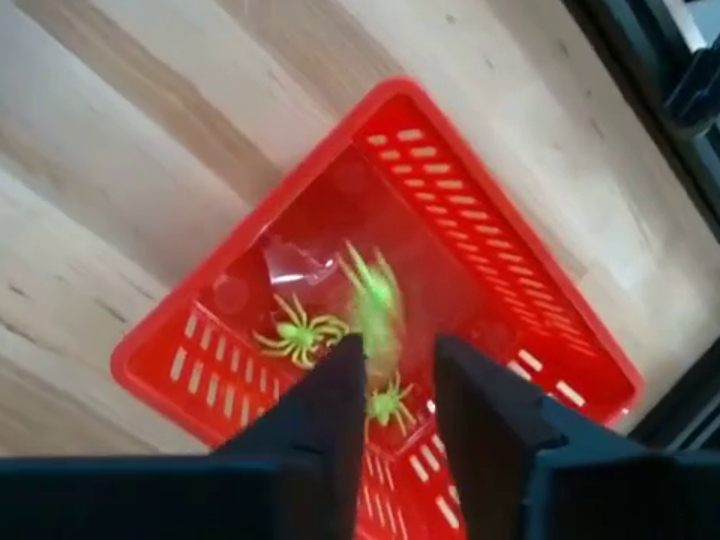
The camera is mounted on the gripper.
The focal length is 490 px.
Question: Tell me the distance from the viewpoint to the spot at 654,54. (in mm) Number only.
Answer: 192

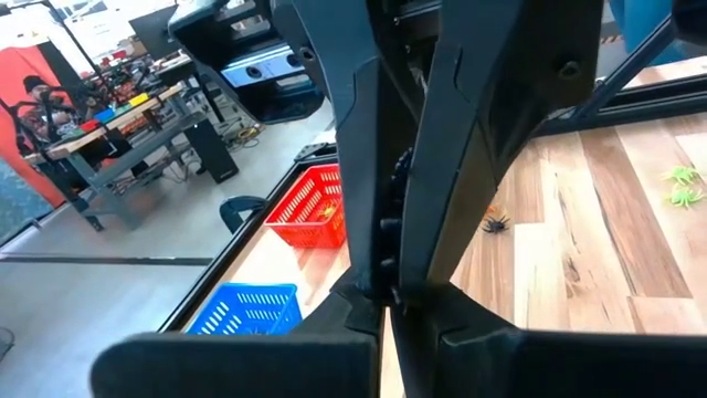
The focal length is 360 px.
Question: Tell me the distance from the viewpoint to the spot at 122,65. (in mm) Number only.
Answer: 3511

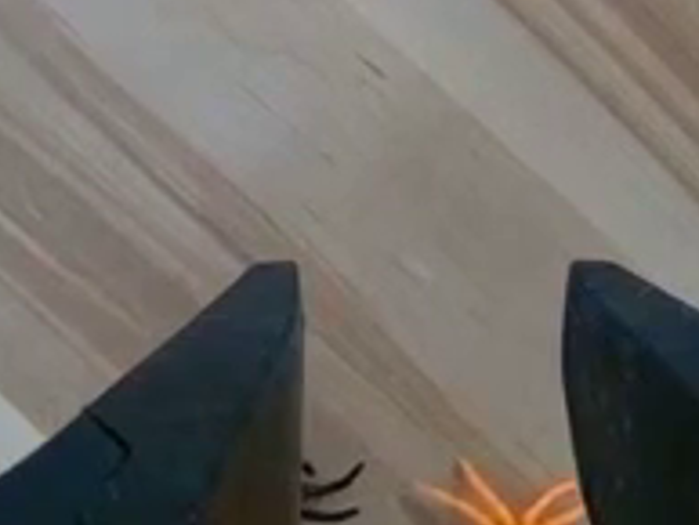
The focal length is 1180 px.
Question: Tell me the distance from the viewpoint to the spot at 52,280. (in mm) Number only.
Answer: 202

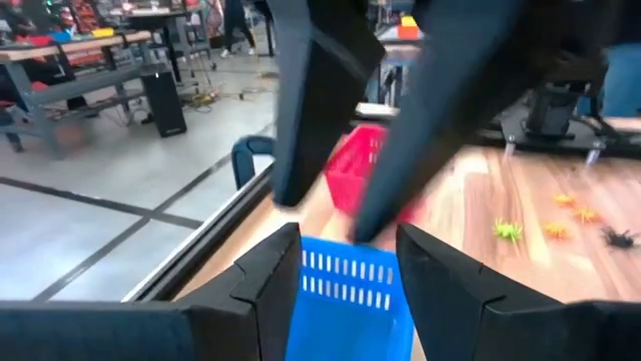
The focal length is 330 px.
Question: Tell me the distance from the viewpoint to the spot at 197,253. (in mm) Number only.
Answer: 322

